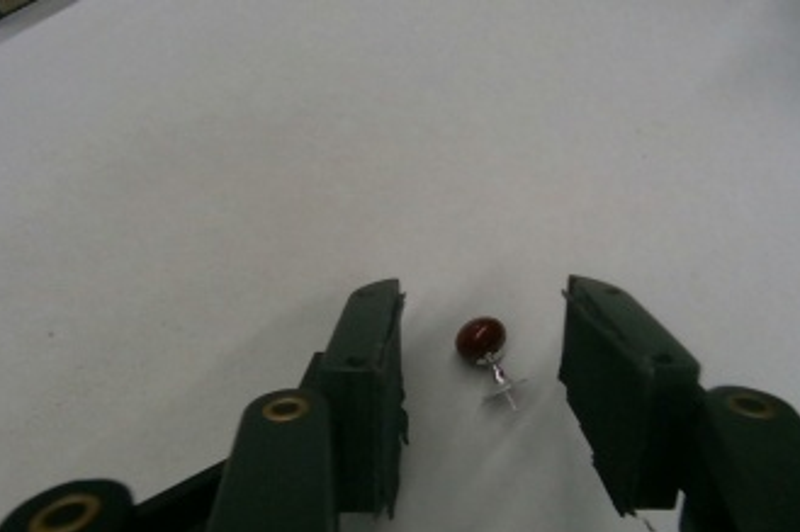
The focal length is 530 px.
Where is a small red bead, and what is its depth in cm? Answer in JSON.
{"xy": [482, 334], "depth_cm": 11.0}
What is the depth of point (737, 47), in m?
0.174
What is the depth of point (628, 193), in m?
0.142
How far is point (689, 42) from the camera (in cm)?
17.2
